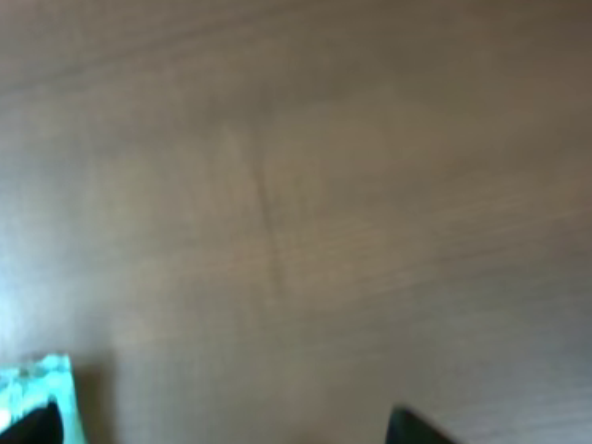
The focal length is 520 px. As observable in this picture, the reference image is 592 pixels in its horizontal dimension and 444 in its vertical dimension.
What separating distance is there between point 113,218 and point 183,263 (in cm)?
4.5

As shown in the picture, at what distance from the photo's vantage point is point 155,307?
26.6cm

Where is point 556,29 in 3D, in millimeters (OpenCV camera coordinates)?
(126, -94, 276)

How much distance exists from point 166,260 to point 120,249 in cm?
2.6

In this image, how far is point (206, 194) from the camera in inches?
10.61

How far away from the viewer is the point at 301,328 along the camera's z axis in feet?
0.87

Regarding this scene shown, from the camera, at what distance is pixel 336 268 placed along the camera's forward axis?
10.55 inches

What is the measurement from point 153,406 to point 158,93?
0.550 feet

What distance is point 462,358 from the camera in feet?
0.87

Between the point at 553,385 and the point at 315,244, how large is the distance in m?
0.13

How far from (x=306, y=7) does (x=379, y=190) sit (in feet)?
0.34

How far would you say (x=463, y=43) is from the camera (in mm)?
276

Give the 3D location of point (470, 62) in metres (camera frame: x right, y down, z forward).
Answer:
(0.085, -0.079, 0.275)

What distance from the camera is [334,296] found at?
0.876 ft

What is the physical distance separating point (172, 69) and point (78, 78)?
5.3cm

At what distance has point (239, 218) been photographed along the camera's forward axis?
26.9 cm

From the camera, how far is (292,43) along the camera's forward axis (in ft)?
0.90

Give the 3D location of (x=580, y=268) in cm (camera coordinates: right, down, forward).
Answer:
(13.6, 2.3, 26.9)
